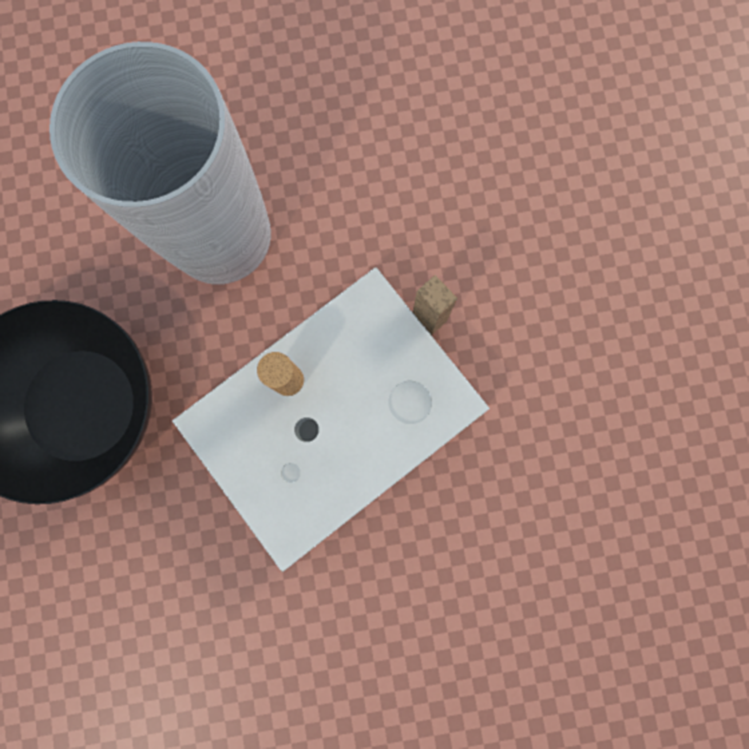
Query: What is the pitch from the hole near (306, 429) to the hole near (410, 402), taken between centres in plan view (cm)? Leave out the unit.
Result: 7
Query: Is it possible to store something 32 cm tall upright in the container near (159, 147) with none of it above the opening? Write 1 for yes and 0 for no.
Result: 0
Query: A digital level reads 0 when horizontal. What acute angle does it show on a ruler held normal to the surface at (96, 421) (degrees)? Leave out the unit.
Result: 90
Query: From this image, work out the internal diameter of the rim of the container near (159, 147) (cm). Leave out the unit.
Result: 9
